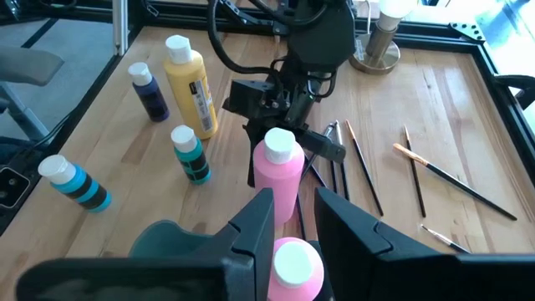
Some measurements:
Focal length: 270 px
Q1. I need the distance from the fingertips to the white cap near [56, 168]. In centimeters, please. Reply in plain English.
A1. Around 30.5 cm to the white cap near [56, 168].

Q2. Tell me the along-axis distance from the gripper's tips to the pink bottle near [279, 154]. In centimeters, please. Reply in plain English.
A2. 12.8 cm along the approach axis.

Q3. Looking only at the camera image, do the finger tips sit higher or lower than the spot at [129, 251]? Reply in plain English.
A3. In the camera image, the finger tips appear higher than the spot at [129, 251].

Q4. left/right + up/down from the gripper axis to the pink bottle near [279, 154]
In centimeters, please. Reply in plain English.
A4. You'd move 0.5 cm left and 3.2 cm down.

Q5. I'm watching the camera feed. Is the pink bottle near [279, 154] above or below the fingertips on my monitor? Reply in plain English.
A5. The pink bottle near [279, 154] appears above the fingertips in the picture.

